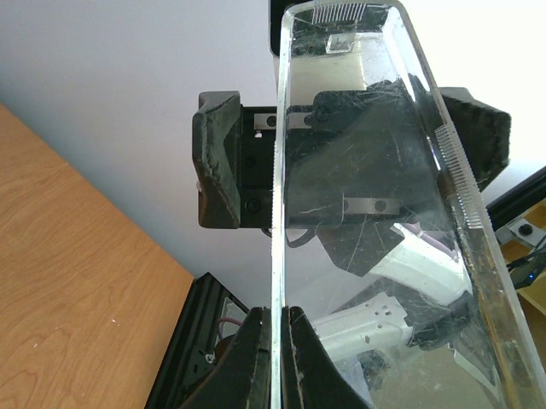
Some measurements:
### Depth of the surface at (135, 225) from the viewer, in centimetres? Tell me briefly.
Depth: 65.4 centimetres.

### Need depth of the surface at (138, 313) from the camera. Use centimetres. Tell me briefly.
About 51.2 centimetres from the camera.

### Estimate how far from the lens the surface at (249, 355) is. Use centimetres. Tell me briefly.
Around 6.5 centimetres.

